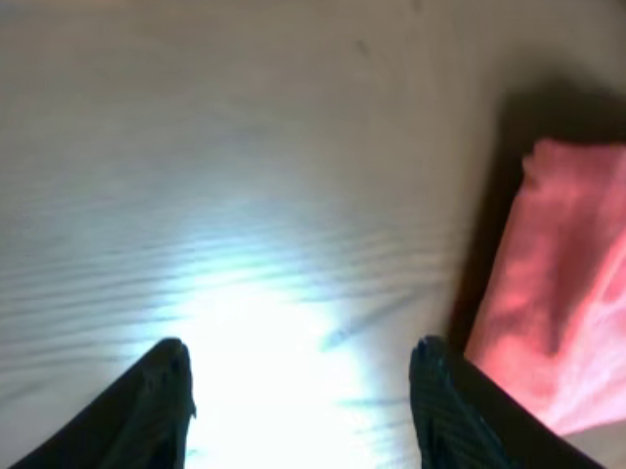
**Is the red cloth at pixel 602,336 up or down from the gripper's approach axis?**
down

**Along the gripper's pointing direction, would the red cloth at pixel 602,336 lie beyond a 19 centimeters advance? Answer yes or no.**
no

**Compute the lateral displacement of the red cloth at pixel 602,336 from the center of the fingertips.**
right by 15.8 centimeters

